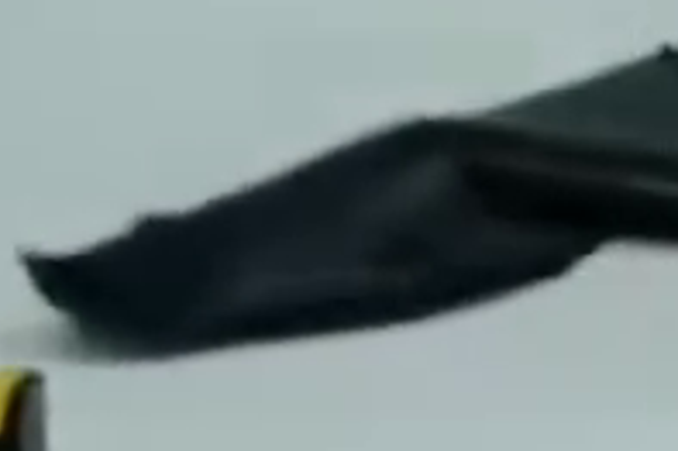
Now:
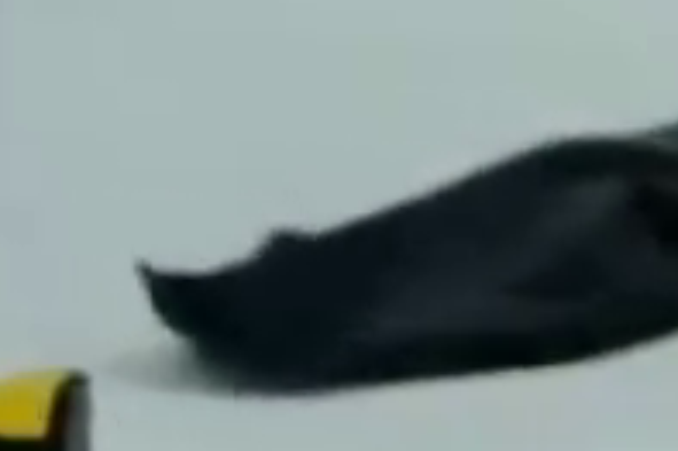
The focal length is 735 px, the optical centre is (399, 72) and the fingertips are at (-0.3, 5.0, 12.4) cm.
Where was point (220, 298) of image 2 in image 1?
[93, 277]
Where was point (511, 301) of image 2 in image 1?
[355, 268]
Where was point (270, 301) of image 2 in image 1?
[137, 277]
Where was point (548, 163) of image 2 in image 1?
[392, 143]
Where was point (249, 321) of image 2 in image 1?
[119, 296]
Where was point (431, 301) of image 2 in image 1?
[283, 271]
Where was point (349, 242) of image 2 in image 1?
[209, 222]
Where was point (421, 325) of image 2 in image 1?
[273, 293]
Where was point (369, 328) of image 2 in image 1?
[226, 298]
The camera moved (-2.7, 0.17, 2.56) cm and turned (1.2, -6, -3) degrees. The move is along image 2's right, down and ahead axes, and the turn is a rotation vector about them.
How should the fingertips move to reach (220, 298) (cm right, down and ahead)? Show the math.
In image 1: (93, 277)
Lens distortion: too large to triangulate
Depth ≈ 18.4 cm
Right of the camera ≈ -4.7 cm
Down from the camera ≈ 6.0 cm
From the fingertips = (right, down, depth) - fingertips = (-4.7, 6.0, 18.4) - (-0.3, 5.0, 12.4) = (-4.4, 1.0, 6.0) cm
Between the fingers? no
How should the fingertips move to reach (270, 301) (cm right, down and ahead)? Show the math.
In image 1: (137, 277)
Lens distortion: too large to triangulate
Depth ≈ 19.1 cm
Right of the camera ≈ -3.5 cm
Down from the camera ≈ 6.2 cm
From the fingertips = (right, down, depth) - fingertips = (-3.5, 6.2, 19.1) - (-0.3, 5.0, 12.4) = (-3.2, 1.2, 6.7) cm
Between the fingers? no
